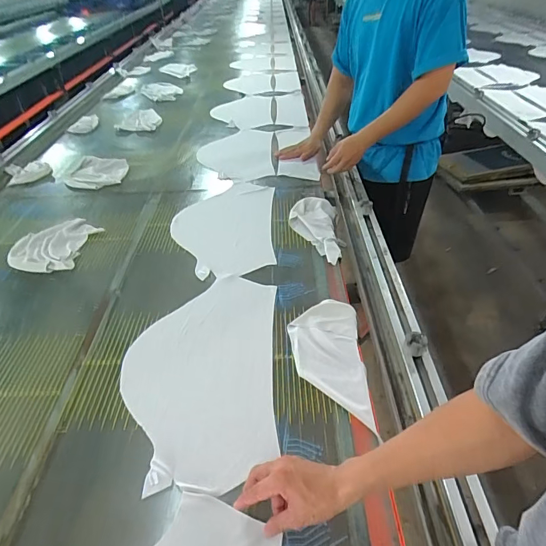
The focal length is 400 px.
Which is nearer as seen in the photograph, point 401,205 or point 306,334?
point 306,334

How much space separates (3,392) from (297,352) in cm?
54.8

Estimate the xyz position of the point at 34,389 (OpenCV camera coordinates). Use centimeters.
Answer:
(-44.1, 21.5, 73.4)

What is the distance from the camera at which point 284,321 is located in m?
0.848

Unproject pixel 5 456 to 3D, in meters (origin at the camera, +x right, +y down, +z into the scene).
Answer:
(-0.432, 0.296, 0.642)

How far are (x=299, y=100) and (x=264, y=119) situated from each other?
1.065ft

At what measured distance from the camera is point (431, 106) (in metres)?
1.262

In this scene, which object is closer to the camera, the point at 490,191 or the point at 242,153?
the point at 242,153

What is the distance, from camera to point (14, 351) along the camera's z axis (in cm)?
80.8

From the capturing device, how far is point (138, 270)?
97.3 centimetres

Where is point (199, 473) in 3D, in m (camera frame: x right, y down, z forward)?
(-0.111, 0.303, 0.600)

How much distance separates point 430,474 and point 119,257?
0.828 meters

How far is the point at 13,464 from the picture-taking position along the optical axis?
63.3 cm

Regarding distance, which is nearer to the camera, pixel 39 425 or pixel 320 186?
pixel 39 425

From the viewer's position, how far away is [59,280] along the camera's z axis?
38.33 inches

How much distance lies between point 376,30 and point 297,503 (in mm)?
1498

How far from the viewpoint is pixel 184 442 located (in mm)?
633

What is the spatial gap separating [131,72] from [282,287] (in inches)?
86.14

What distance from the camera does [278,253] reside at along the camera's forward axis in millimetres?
1016

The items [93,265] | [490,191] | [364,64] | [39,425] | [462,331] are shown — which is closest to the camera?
[39,425]

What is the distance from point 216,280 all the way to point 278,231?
25.1 centimetres

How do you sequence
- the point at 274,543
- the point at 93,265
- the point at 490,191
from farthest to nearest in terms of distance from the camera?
the point at 490,191 → the point at 93,265 → the point at 274,543

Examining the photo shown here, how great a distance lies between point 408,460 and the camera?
1.494 ft
